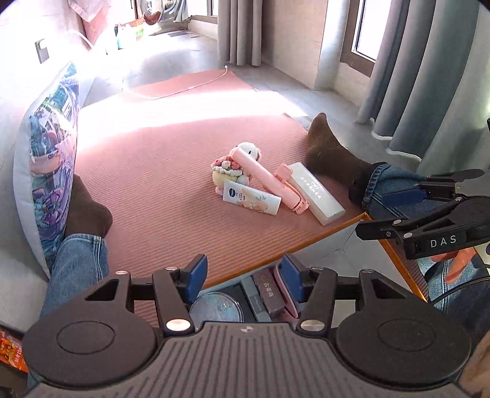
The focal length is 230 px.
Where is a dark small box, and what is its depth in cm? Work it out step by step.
Location: (274, 303)
Edge pixels: (260, 296), (278, 288)
Span in pixels = √((278 − 260)² + (296 − 288)²) = 20 px
Real span ≈ 2.4 cm
Depth = focal length × real span ÷ span in pixels = 230 × 2.4 ÷ 20 = 27.6 cm
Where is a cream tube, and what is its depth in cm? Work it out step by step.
Location: (237, 194)
Edge pixels: (223, 189), (278, 207)
Span in pixels = √((278 − 223)² + (207 − 189)²) = 58 px
Real span ≈ 10.4 cm
Depth = focal length × real span ÷ span in pixels = 230 × 10.4 ÷ 58 = 41.2 cm
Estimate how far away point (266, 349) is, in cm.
5.1
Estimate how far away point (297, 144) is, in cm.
55.2
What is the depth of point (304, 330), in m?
0.06
